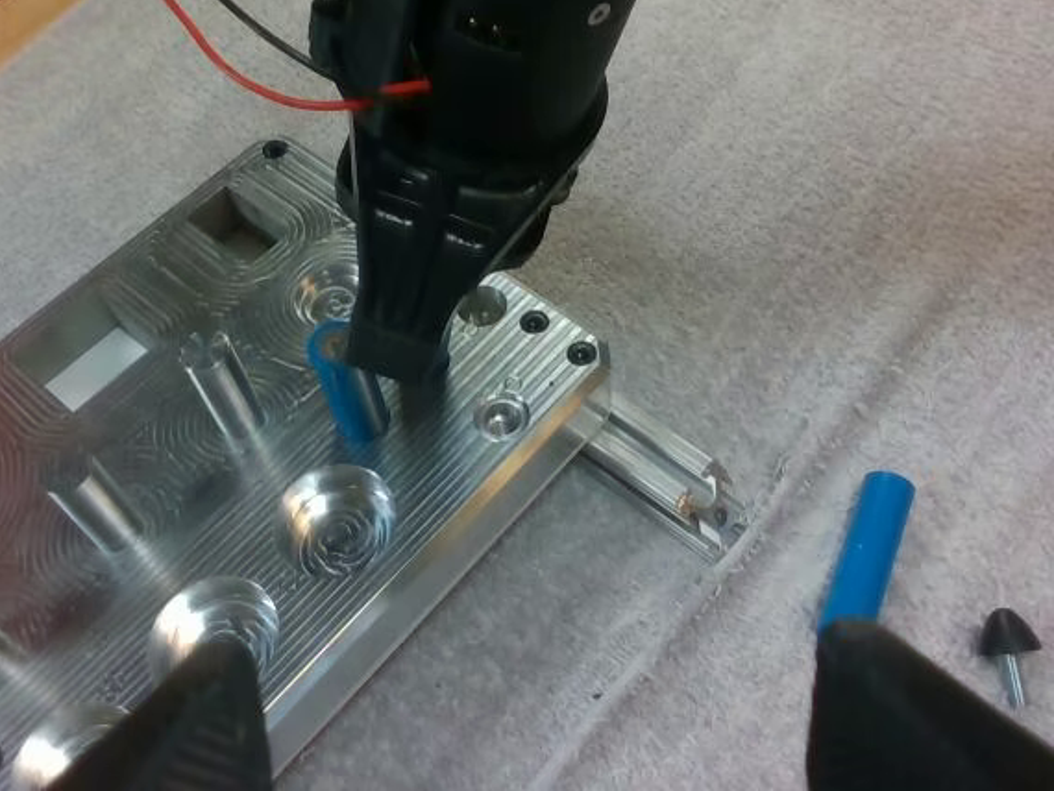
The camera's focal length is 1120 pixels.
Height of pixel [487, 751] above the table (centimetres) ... 0.0
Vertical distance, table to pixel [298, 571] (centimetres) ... 5.7
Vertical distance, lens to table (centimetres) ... 38.8
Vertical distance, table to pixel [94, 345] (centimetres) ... 3.6
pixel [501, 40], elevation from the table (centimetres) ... 22.7
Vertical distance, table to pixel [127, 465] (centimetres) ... 5.8
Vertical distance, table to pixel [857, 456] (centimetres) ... 0.0
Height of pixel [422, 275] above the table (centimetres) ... 18.9
